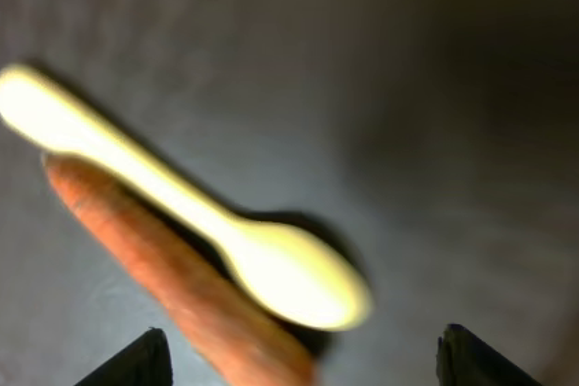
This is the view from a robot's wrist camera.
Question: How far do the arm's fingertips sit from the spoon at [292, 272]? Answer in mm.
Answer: 68 mm

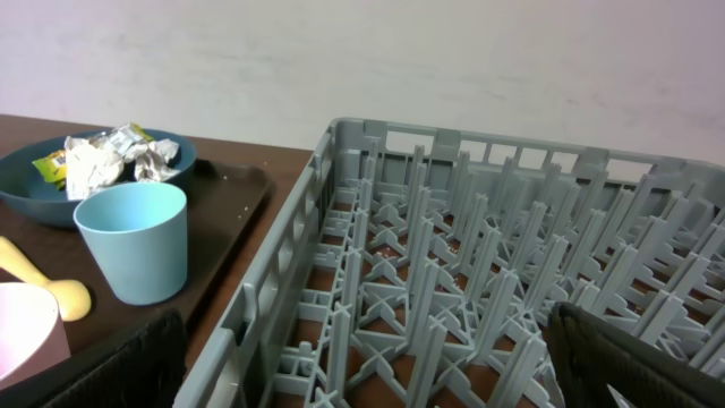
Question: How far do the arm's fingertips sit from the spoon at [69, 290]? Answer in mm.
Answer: 317 mm

